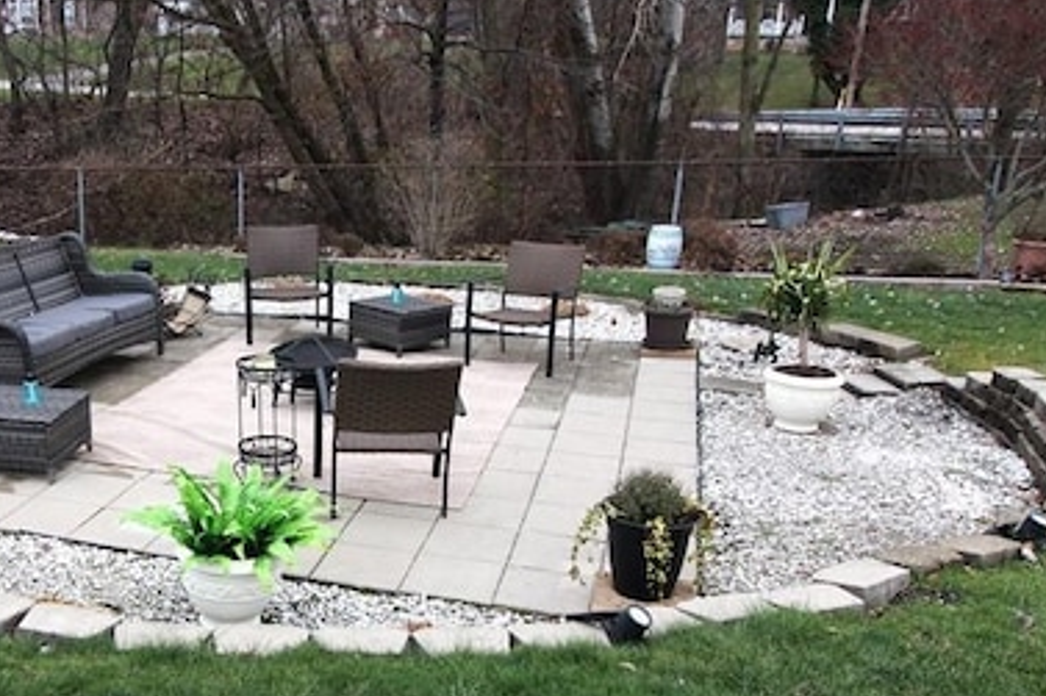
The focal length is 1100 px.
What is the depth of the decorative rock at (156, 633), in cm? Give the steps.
Opposite edges: (113, 634), (210, 634)
Physical size ≈ 31.6 cm
Size in the image = 210 - 113 = 97 px
Depth = focal length · physical size / size in the image = 1100 · 31.6 / 97 = 358.4 cm
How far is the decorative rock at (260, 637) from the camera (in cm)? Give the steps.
Opposite edges: (212, 637), (307, 641)
Physical size ≈ 31.2 cm
Size in the image = √((307 - 212)² + (641 - 637)²) = 95 px
Depth = focal length · physical size / size in the image = 1100 · 31.2 / 95 = 361.3 cm
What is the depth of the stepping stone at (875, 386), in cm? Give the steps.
Opposite edges: (843, 388), (898, 388)
Physical size ≈ 34.1 cm
Size in the image = 898 - 843 = 55 px
Depth = focal length · physical size / size in the image = 1100 · 34.1 / 55 = 682.0 cm
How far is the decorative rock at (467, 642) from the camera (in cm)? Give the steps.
Opposite edges: (413, 641), (511, 638)
Physical size ≈ 31.5 cm
Size in the image = √((511 - 413)² + (641 - 638)²) = 98 px
Depth = focal length · physical size / size in the image = 1100 · 31.5 / 98 = 353.6 cm
